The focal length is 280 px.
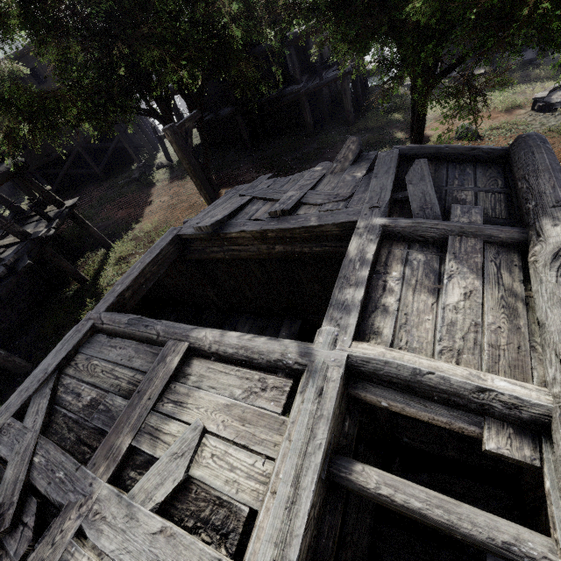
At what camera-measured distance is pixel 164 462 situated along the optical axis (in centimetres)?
287

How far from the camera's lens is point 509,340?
114 inches

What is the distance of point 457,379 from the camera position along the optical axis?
8.59 feet

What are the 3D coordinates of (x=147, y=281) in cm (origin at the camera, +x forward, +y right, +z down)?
(595, -281, 3)

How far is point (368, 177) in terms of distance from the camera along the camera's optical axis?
212 inches

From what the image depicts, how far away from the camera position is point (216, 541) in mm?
2348

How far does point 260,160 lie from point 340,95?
28.8 ft

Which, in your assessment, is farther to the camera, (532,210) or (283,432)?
(532,210)

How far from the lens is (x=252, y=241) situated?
564 centimetres

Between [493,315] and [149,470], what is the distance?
3998 millimetres

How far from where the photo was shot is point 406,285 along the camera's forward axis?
3.58m

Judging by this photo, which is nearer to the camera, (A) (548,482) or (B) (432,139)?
(A) (548,482)

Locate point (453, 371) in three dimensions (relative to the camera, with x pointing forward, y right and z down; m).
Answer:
(2.68, 1.66, 0.87)

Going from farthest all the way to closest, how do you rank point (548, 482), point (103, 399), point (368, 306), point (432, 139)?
point (432, 139)
point (103, 399)
point (368, 306)
point (548, 482)

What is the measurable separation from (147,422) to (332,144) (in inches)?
633

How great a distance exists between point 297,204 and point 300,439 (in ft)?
13.4

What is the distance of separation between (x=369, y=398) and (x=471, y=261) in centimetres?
214

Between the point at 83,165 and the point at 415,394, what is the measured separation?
103 ft

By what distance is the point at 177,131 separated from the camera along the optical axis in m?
7.75

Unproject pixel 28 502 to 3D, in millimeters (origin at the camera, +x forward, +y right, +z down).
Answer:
(3092, -2778, 2449)

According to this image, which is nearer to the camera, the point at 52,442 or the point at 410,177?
the point at 52,442

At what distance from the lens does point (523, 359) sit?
277 centimetres

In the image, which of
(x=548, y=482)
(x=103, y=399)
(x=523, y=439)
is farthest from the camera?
(x=103, y=399)
